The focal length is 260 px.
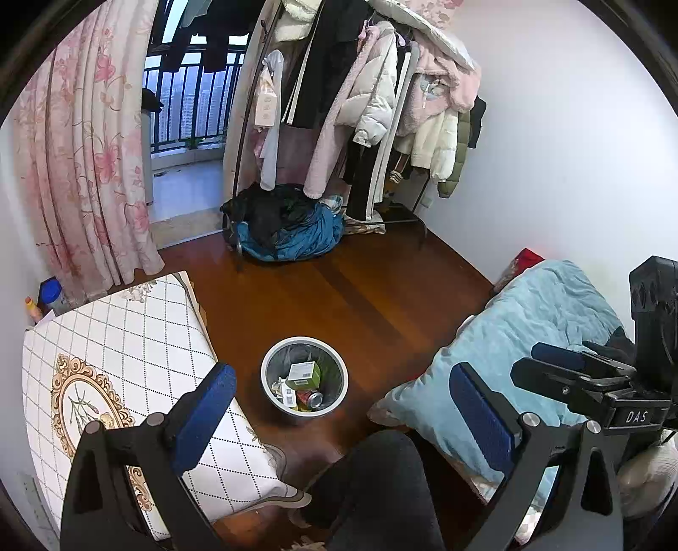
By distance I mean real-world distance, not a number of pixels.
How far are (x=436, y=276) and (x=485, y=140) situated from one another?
3.453 ft

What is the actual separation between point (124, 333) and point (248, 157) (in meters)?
1.005

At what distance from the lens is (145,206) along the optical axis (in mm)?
873

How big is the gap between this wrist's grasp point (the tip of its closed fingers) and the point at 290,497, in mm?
444

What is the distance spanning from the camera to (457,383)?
100mm

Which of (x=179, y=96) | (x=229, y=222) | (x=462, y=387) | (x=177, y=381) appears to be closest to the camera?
(x=462, y=387)

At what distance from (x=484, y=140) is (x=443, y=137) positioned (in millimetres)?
555

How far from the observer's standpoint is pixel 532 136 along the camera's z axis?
1.111 metres

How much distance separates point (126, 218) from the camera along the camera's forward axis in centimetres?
83.1

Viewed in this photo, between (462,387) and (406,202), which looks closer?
(462,387)

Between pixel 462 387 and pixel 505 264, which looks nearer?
pixel 462 387

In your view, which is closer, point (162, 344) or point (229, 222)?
point (162, 344)

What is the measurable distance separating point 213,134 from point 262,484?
9.418ft

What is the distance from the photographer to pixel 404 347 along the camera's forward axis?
120.1cm

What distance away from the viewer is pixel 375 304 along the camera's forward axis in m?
1.351

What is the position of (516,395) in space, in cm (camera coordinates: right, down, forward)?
(41.5, 25.4, 47.3)

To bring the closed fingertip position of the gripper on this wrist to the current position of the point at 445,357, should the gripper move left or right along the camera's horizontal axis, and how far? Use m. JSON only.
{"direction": "right", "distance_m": 0.246}

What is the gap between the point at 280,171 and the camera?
1.337m

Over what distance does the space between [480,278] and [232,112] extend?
1.957m

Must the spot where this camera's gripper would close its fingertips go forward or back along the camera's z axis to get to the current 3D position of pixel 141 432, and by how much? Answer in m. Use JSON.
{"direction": "back", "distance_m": 0.075}

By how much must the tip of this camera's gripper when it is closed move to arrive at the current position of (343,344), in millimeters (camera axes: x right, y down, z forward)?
(10, 214, 999)

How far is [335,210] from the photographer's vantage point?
1.397m

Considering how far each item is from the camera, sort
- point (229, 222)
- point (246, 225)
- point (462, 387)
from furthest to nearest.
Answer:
point (229, 222), point (246, 225), point (462, 387)

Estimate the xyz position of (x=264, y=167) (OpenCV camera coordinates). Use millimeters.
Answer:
(-351, -553, 1065)

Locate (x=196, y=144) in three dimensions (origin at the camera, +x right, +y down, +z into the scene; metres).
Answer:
(-1.477, -1.465, 2.064)

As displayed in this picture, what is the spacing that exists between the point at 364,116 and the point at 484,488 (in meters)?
1.259

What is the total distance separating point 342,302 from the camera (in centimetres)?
129.9
